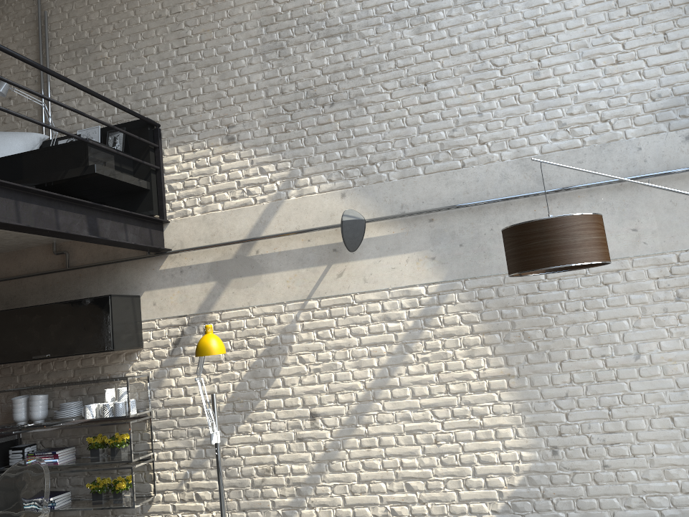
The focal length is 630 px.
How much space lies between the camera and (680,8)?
4.20 meters

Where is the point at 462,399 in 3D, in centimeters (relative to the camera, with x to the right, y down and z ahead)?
(81, 96, 441)

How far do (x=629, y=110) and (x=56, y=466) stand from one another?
490cm

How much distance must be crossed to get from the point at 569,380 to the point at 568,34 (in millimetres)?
2384

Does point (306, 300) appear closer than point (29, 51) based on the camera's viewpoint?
Yes

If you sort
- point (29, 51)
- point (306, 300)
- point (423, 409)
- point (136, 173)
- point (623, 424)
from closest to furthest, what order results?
point (623, 424) → point (423, 409) → point (306, 300) → point (136, 173) → point (29, 51)

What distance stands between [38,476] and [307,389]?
1.82 m

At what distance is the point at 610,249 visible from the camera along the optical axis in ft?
13.8

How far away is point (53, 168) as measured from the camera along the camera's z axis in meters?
4.71

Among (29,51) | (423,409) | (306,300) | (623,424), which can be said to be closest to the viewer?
(623,424)

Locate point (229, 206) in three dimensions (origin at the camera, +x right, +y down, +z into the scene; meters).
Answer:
(-0.92, -0.41, 5.01)

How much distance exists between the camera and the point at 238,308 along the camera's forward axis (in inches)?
194

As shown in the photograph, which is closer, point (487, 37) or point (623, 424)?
point (623, 424)

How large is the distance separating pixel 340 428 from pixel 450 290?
4.18 ft

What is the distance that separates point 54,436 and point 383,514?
2.77 meters

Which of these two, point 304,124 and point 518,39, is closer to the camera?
point 518,39

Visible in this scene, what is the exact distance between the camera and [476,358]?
441cm

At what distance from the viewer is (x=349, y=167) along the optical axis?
477cm

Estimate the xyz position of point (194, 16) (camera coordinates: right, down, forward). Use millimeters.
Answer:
(-1267, -2042, 5249)

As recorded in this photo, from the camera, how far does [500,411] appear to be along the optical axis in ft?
14.2

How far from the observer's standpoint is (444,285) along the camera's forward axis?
4.50m

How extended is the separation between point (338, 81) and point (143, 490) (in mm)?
3501

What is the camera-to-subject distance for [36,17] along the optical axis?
225 inches
